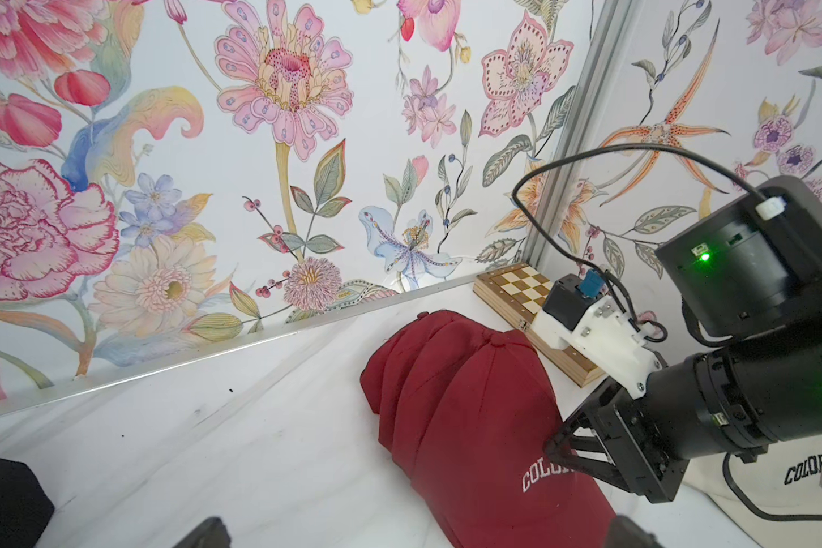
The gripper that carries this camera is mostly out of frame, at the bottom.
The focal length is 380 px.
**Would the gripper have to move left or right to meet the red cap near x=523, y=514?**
Right.

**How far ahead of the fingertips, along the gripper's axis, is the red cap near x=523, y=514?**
16.8 cm.

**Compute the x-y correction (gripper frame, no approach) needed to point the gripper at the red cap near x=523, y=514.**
Right by 9.3 cm, down by 20.7 cm.

